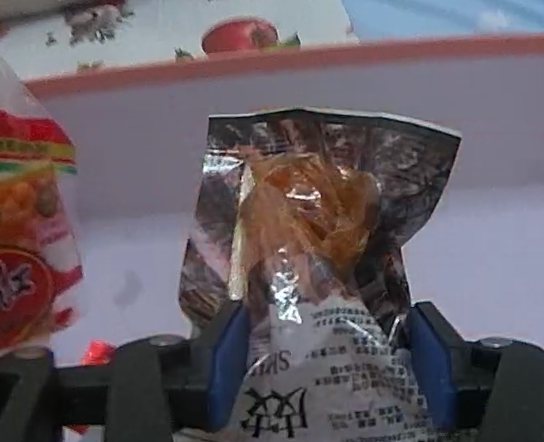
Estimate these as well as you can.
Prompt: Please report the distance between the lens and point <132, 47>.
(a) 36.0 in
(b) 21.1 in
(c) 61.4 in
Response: b

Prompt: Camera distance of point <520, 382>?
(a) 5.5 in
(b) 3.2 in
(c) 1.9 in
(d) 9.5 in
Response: b

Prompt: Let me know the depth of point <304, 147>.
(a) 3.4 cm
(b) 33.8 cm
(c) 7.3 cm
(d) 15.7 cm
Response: d

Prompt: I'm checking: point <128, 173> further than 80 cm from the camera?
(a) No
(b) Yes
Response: a

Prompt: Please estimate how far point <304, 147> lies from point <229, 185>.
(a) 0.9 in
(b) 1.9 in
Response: a

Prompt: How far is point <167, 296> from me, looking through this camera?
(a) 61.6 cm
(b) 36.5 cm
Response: b

